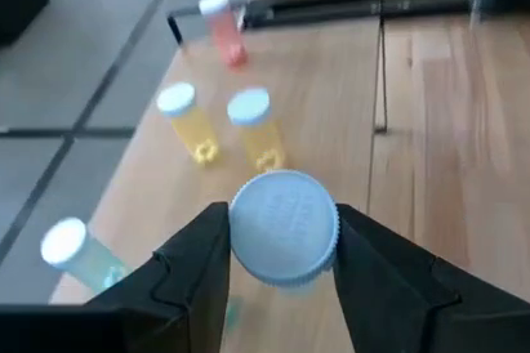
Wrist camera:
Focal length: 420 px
the move from the yellow bottle at <178, 108> to the pink bottle at <215, 10> in camera left/right, up/down, forward/back? Measure in mm. Use signs: + is left and down and forward.
-18, -88, 72

Does the yellow bottle at <178, 108> measure more than 40 mm in width?
no

